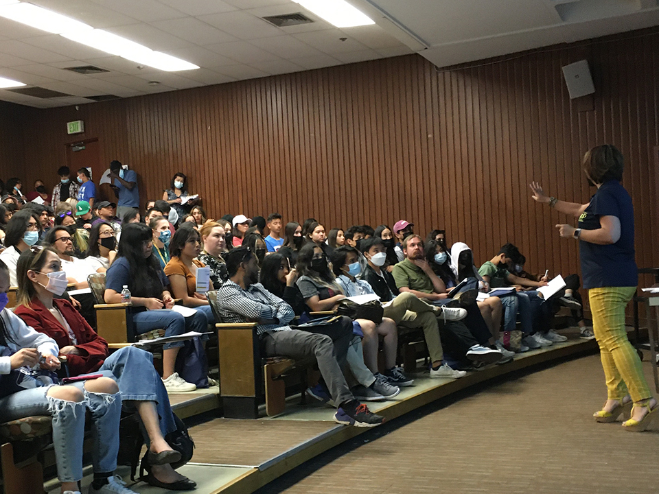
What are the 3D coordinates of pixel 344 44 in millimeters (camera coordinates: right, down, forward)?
(177, -2340, 8928)

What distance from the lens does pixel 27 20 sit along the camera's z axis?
7.33 metres

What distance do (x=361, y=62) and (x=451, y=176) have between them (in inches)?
73.9

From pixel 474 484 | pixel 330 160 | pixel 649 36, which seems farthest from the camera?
pixel 330 160

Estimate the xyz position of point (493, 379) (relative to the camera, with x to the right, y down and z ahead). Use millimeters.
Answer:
(1269, 1027, 6027)

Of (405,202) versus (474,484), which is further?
(405,202)

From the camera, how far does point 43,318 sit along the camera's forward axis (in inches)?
129

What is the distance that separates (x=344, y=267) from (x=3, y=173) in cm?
772

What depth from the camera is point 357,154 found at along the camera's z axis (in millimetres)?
10037

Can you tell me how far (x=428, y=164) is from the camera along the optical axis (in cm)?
970

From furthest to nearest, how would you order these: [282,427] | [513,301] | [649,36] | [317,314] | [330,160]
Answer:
[330,160] → [649,36] → [513,301] → [317,314] → [282,427]

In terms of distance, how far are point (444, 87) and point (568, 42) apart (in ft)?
4.93

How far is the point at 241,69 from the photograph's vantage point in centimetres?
989

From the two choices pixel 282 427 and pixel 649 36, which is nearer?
pixel 282 427

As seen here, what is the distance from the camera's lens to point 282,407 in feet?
14.6

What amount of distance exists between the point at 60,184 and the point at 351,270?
726 centimetres

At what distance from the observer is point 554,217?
29.8 ft

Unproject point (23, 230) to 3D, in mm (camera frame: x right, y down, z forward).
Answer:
(-2192, -121, 5461)

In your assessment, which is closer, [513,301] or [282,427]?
[282,427]

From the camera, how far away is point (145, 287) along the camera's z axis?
15.5 feet

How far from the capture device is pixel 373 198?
10014mm

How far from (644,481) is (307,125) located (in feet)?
25.0

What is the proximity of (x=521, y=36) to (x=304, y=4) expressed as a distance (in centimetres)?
248
